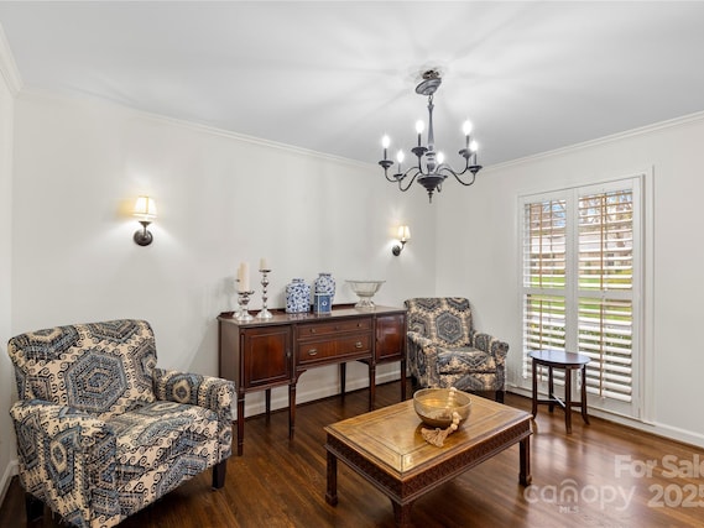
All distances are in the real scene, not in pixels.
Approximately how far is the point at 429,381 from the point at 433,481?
1723 mm

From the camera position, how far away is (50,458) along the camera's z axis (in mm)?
1657

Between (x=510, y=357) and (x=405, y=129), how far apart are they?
2.65 m

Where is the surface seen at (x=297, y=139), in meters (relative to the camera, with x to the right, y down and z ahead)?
(-0.50, -1.14, 3.33)

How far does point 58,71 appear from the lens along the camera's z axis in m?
2.20

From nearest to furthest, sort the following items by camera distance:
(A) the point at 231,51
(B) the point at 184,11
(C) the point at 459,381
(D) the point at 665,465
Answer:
1. (B) the point at 184,11
2. (A) the point at 231,51
3. (D) the point at 665,465
4. (C) the point at 459,381

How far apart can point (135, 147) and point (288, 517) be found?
2.71 meters

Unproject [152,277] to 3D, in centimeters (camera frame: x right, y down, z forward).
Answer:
(-155, 11, 282)

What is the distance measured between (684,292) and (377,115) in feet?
8.97

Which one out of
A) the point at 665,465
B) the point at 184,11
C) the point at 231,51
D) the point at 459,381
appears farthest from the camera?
the point at 459,381

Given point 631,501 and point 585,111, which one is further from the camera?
point 585,111

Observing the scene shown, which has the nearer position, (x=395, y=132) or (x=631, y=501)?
(x=631, y=501)

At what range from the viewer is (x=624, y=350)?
315 cm

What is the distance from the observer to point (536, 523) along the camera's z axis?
1.93 m

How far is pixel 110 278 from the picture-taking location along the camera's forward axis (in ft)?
8.70

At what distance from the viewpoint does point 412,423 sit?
6.92 ft

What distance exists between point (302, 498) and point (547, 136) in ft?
11.1

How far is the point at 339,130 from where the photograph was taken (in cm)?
312

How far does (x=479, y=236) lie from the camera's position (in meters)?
4.28

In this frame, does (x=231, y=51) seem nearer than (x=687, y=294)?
Yes

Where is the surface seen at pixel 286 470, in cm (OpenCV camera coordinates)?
(-44, 136, 241)

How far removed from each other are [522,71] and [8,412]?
3.74m

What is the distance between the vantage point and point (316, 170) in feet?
12.2
